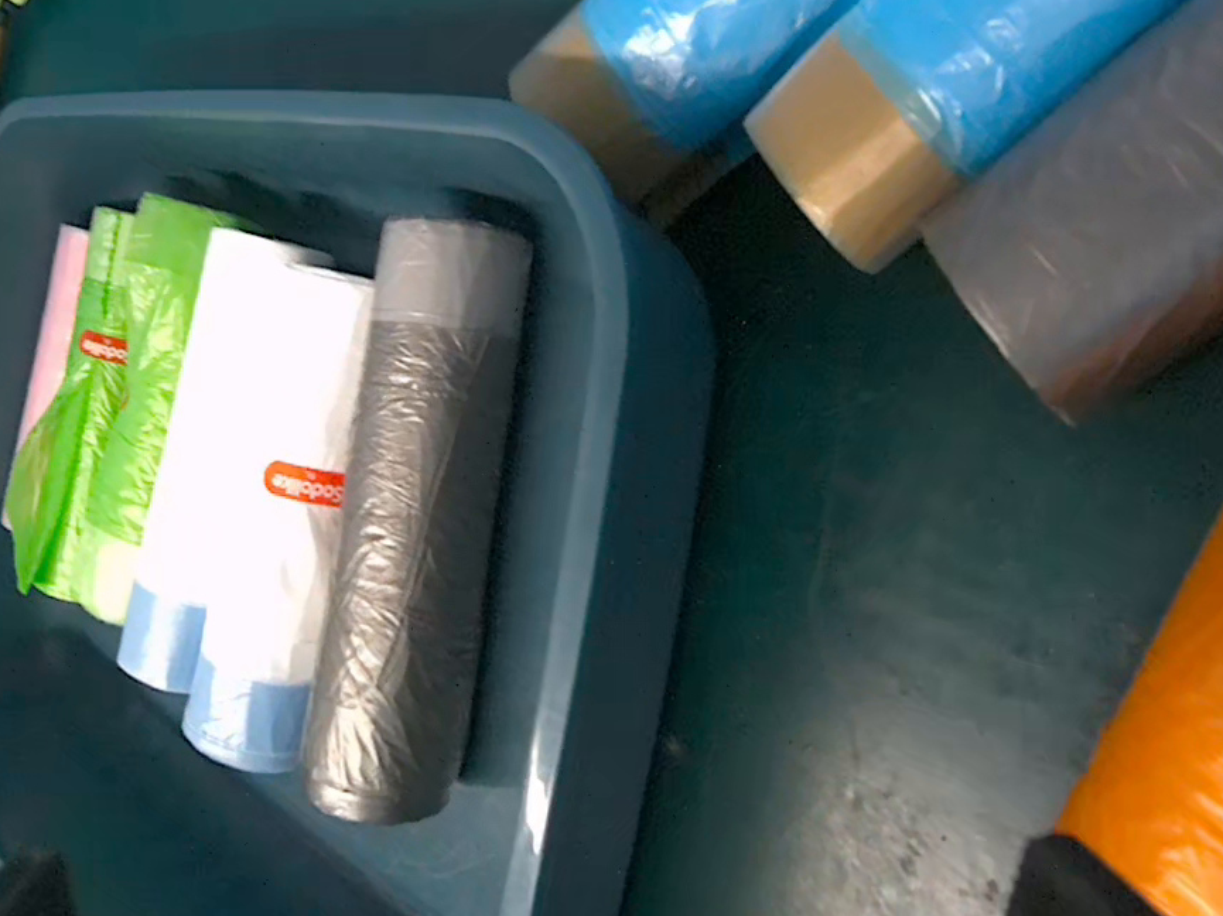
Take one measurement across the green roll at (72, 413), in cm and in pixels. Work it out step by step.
Real size: about 14.4 cm
Edge pixels: (34, 590), (116, 211)
Size in pixels = sqrt((116 - 34)^2 + (590 - 211)^2) = 388 px
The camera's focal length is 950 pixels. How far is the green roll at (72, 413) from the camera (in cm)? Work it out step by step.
Distance = focal length * real size / size in pixels = 950 * 14.4 / 388 = 35.3 cm
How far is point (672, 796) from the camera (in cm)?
24.7
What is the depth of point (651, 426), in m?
0.202
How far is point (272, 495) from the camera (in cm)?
29.4
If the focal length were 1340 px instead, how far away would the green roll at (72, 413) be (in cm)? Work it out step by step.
Distance = focal length * real size / size in pixels = 1340 * 14.4 / 388 = 49.7 cm
